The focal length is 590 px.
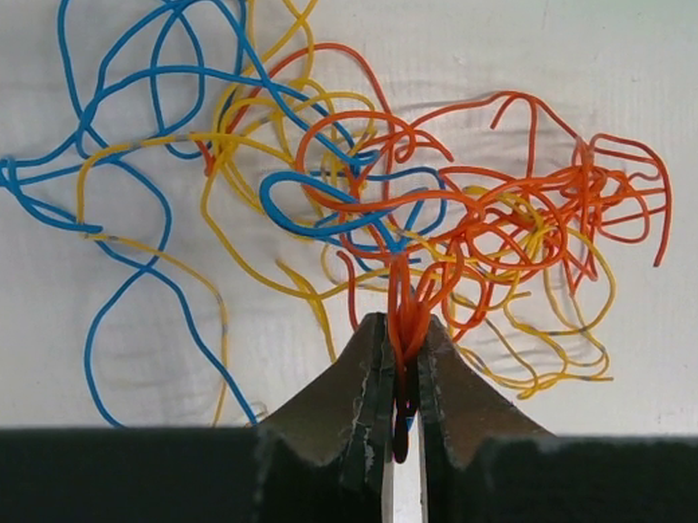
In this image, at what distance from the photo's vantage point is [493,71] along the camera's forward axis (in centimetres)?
22.1

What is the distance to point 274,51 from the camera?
0.673ft

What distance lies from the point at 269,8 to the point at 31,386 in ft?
0.52

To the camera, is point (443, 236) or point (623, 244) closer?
point (443, 236)

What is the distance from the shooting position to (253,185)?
0.21 m

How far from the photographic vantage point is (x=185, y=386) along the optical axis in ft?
0.74

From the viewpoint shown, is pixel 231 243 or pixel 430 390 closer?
pixel 430 390

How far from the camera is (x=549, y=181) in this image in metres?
0.23

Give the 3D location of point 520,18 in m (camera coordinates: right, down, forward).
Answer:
(0.067, -0.096, 0.218)

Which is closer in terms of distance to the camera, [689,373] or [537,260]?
[537,260]

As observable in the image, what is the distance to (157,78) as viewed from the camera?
0.20m

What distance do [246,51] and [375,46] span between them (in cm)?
4.6

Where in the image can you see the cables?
(569, 184)

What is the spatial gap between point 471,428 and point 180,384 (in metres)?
0.17

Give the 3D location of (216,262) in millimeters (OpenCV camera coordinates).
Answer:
(-48, 0, 218)

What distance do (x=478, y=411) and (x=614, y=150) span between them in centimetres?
19.7

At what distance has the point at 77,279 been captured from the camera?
211mm

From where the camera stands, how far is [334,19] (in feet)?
0.68
